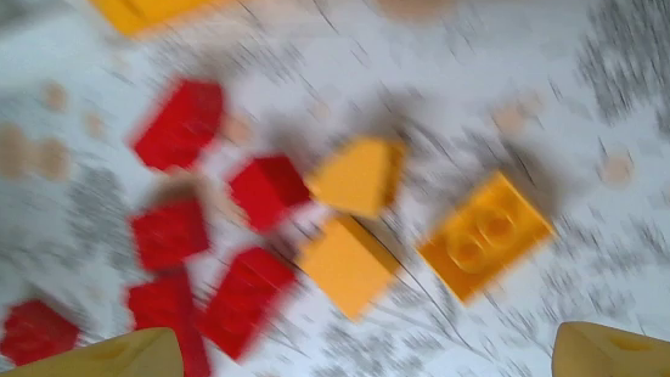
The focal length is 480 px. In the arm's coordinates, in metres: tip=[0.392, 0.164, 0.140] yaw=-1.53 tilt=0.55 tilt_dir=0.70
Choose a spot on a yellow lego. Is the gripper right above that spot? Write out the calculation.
Yellow lego: pixel (496, 228)
Where the gripper would land: (455, 249)
Error right in the image ~ 0.016 m
Error up in the image ~ 0.009 m
Image right, in the arm's axes = (cos(yaw), sin(yaw)) = (cos(-1.53), sin(-1.53)) = (0.041, -0.999)
Image up, in the arm's axes = (-sin(yaw), cos(yaw)) = (0.999, 0.041)
Move = error right * image right + error up * image up = 0.016 * (0.041, -0.999) + 0.009 * (0.999, 0.041) = (0.010, -0.016) m
Goal = tip + move = (0.392, 0.164) + (0.010, -0.016) = (0.402, 0.148) m
Length of the move = sqrt(0.010**2 + (-0.016)**2) = 0.019 m
Lined up (within 0.02 m)? 0.019 < 0.02, so yes
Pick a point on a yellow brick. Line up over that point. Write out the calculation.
Yellow brick: pixel (359, 179)
Where the gripper would land: (455, 249)
Error right in the image ~ -0.037 m
Error up in the image ~ 0.030 m
Image right, in the arm's axes = (cos(yaw), sin(yaw)) = (cos(-1.53), sin(-1.53)) = (0.041, -0.999)
Image up, in the arm's axes = (-sin(yaw), cos(yaw)) = (0.999, 0.041)
Move = error right * image right + error up * image up = -0.037 * (0.041, -0.999) + 0.030 * (0.999, 0.041) = (0.028, 0.038) m
Goal = tip + move = (0.392, 0.164) + (0.028, 0.038) = (0.420, 0.202) m
Length of the move = sqrt(0.028**2 + 0.038**2) = 0.047 m
Lined up to begin with (within 0.02 m)? 0.047 >= 0.02, so no
